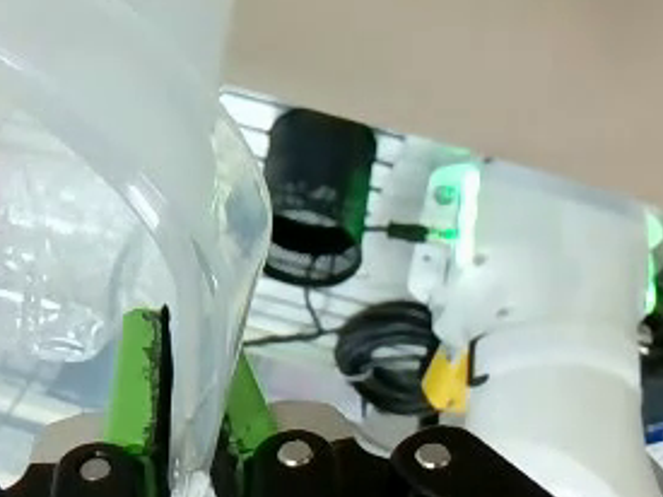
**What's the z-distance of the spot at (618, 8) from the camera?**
Its depth is about 0.341 meters.

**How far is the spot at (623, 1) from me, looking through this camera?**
0.339 meters, roughly.

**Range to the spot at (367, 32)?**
Maybe 0.370 meters.

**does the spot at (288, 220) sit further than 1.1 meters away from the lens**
No

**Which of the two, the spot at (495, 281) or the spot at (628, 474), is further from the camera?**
That would be the spot at (495, 281).

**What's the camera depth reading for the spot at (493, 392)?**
Somewhere near 0.500 meters.

